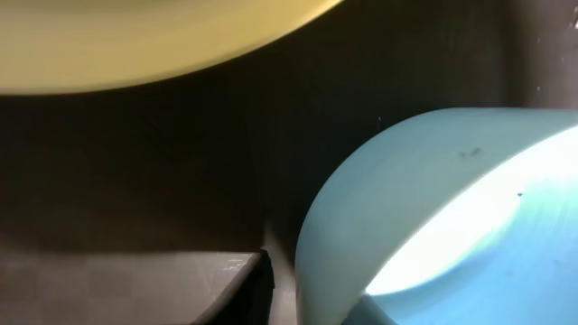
the surface at x=290, y=227 distance from viewpoint: 10 centimeters
the surface at x=310, y=119 distance from viewpoint: 9 centimeters
the surface at x=274, y=110 distance from viewpoint: 8 centimeters
the surface at x=281, y=210 distance from viewpoint: 10 centimeters
the surface at x=97, y=153 distance from viewpoint: 7 centimeters
the surface at x=241, y=198 distance from viewpoint: 9 centimeters
Distance (the surface at x=274, y=110, the surface at x=290, y=227): 4 centimeters
